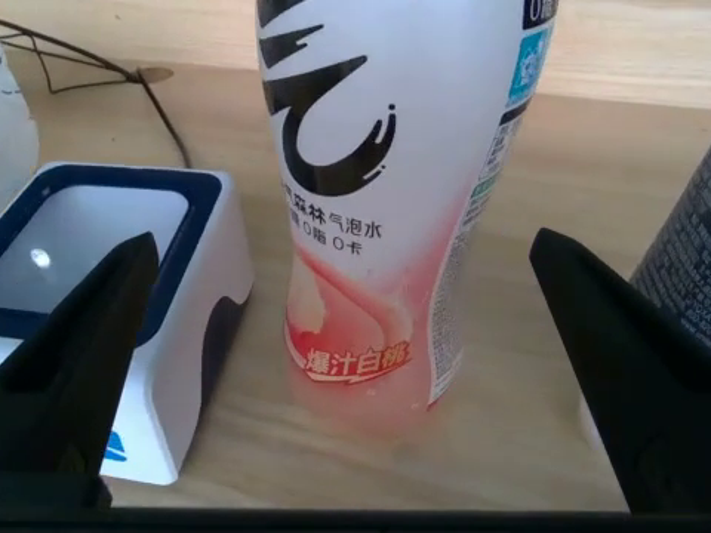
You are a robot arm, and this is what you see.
**Question:** Out of the spot at [219, 271] and the spot at [443, 193], which is closer in?
**Answer:** spot at [443, 193]

**Question:** How far does the camera sit from the spot at [145, 475], in inches? Number only.
**Answer:** 6

**Question:** Where along the depth axis is the spot at [6, 265], counting from the camera, in inches? Number only.
**Answer:** 7

**Question:** Depth estimate for the spot at [214, 71], please. Measure in inches. Number only.
**Answer:** 19

**Question:** please estimate depth for the spot at [270, 160]
Measure in inches. Number only.
**Answer:** 14

